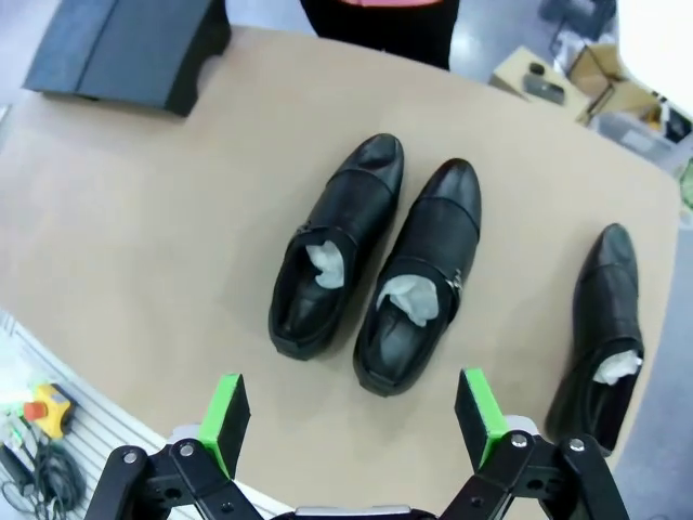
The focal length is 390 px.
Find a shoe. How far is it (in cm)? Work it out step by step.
Location: (330, 248)
Opposite edges: (301, 226), (366, 259)
Apparent span = sqrt((366 - 301)^2 + (259 - 226)^2) = 73 px
Actual span: about 7.3 cm
Depth = focal length * actual span / apparent span = 390 * 7.3 / 73 = 39.0 cm
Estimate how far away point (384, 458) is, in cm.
40.8
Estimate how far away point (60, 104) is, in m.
0.568
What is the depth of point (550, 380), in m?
0.404
